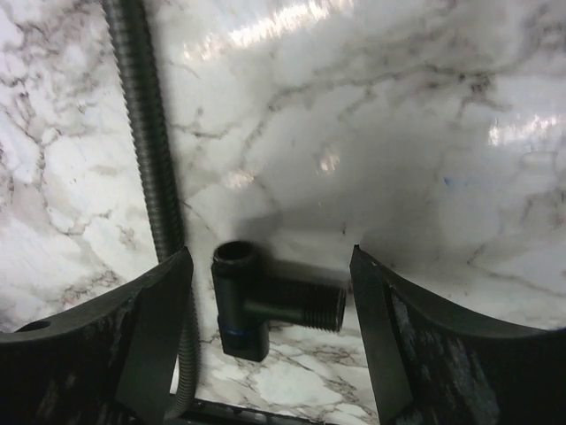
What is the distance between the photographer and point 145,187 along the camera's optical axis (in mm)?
161

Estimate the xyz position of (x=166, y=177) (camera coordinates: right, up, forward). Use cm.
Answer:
(-5.5, 1.7, 16.0)

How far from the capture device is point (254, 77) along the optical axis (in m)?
0.131

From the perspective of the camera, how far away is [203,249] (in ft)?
0.602

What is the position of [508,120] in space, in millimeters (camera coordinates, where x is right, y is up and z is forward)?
(71, 30, 110)

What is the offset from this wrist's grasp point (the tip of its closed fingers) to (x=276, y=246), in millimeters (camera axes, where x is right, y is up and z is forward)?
(2, 4, 17)

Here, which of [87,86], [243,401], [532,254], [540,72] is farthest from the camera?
[243,401]

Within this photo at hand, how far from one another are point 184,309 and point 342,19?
0.391 feet

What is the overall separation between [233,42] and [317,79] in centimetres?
3.5

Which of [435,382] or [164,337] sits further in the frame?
[164,337]

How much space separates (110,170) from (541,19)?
0.186 meters

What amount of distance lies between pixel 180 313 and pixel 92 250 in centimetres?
12.0

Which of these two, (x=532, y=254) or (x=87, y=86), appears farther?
(x=87, y=86)

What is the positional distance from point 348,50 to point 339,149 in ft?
0.114

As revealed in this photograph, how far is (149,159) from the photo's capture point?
15.3 cm

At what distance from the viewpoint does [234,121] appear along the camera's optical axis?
0.468ft

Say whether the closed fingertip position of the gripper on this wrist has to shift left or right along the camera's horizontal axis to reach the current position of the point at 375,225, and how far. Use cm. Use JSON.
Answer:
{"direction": "right", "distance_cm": 4.3}

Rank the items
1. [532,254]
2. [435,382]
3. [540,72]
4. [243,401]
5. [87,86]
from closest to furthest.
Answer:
[435,382] → [540,72] → [532,254] → [87,86] → [243,401]

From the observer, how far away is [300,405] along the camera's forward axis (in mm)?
220

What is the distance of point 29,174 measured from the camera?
0.205 metres

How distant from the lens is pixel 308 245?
6.26 inches

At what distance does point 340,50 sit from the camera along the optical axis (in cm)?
11.7

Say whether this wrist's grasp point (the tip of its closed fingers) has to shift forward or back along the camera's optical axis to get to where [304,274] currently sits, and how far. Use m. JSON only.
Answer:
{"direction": "forward", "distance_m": 0.019}

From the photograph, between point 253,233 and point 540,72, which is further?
point 253,233

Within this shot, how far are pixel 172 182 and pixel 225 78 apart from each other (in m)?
0.057

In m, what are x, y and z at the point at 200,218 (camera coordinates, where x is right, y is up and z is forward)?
(-0.043, -0.002, 0.174)

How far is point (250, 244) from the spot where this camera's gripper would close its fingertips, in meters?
0.020
